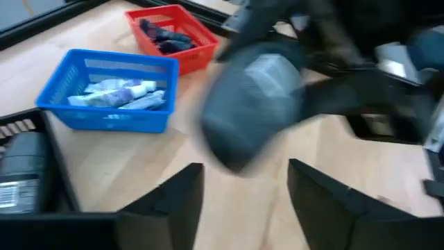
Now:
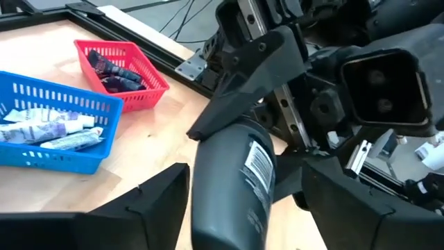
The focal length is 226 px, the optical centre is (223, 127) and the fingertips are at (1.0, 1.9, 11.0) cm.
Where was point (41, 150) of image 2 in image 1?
[117, 111]
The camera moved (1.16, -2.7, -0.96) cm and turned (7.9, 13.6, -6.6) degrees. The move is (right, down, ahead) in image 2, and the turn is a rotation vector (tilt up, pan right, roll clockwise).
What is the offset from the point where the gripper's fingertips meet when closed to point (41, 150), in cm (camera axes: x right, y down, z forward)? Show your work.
In image 1: (117, 111)
Lens distortion: small
Without the rotation = (117, 111) rotated by (-7.9, -13.6, 6.6) degrees = (44, 125)
Disparity in y = 125 − 150 = -25 px
Pixels from centre = 125 − 127 = -2 px
Depth = (focal length × move down − pixels from centre × move ahead) / disparity = (226 × (-2.7) − (-2) × (-0.96)) / (-25) = (-610.2 − 1.92) / (-25) = -612.12 / (-25) = 24.5 cm
Right of the camera ≈ -20.0 cm
Down from the camera ≈ 2.5 cm
From the fingertips = (right, down, depth) − fingertips = (-20.0, 2.5, 24.5) − (1.0, 1.9, 11.0) = (-21.0, 0.6, 13.5) cm
Would the fingertips close on that exact spot? no
